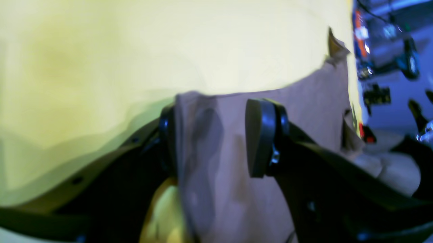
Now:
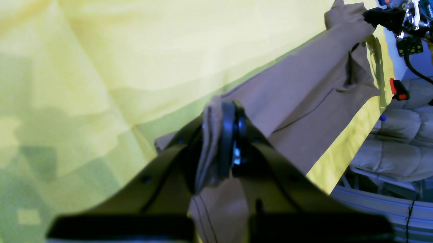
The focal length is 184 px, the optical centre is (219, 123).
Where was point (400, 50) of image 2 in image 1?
[365, 99]
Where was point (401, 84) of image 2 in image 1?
[369, 129]
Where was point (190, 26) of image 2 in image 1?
out of view
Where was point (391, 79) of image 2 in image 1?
[360, 124]
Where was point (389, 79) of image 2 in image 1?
[360, 121]
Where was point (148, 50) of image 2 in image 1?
out of view
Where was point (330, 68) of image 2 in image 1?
[336, 92]
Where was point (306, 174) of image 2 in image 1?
hidden
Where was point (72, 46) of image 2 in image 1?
out of view
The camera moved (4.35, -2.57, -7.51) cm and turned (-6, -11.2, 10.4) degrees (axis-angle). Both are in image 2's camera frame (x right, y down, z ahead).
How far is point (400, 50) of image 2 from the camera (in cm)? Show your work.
Match in image 1: (365, 99)
Lens distortion: small
Without the rotation = (365, 99) rotated by (6, 11.2, -10.4) degrees = (431, 35)
Disparity in x = 431 - 400 = 31 px
Pixels from centre = 431 - 219 = 212 px
Depth = (focal length * move right - pixels from centre * move ahead) / disparity = (184 * 4.35 - 212 * (-7.51)) / 31 = (800.4 - (-1592.12)) / 31 = 2392.52 / 31 = 77.2 cm
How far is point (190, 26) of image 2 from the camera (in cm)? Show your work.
Match in image 1: out of view, so can't triangulate
Depth ≈ 20.5 cm
